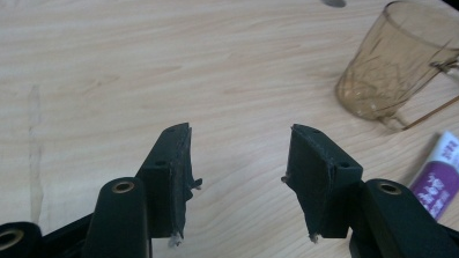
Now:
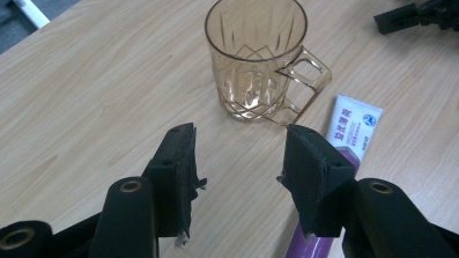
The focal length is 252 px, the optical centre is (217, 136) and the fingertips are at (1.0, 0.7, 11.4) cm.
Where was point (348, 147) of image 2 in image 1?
[454, 167]
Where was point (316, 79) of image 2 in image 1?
out of view
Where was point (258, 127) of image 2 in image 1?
[364, 124]
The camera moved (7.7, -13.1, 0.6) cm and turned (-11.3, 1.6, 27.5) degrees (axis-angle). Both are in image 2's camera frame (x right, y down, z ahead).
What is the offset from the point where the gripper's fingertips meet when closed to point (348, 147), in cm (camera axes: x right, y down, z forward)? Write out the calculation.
Same point in image 1: (454, 167)
Lens distortion: small
With the camera's turn undone = (454, 167) rotated by (11.3, -1.6, -27.5) degrees = (426, 6)
Shift in y = 6 - 147 = -141 px
Pixels from centre = 6 - 136 = -130 px
Depth = (focal length * move down - pixels from centre * move ahead) / shift = (252 * (-13.1) - (-130) * 0.6) / (-141) = (-3301.2 - (-78)) / (-141) = -3223.2 / (-141) = 22.9 cm
Right of the camera = (x - centre x) * depth / focal length = (348 - 217) * 22.9 / 252 = 11.9 cm
Down from the camera = (y - centre y) * depth / focal length = (147 - 136) * 22.9 / 252 = 1.0 cm
Offset = (right, down, depth) - fingertips = (11.9, 1.0, 22.9) - (1.0, 0.7, 11.4) = (10.9, 0.3, 11.5) cm
Between the fingers? no
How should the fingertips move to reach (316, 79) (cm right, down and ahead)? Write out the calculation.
Same point in image 1: out of view, so can't triangulate
Depth ~ 18.4 cm
Right of the camera = (x - centre x) * depth / focal length = (316 - 217) * 18.4 / 252 = 7.2 cm
Down from the camera = (y - centre y) * depth / focal length = (79 - 136) * 18.4 / 252 = -4.2 cm
Offset = (right, down, depth) - fingertips = (7.2, -4.2, 18.4) - (1.0, 0.7, 11.4) = (6.2, -4.9, 7.0) cm
Between the fingers? no
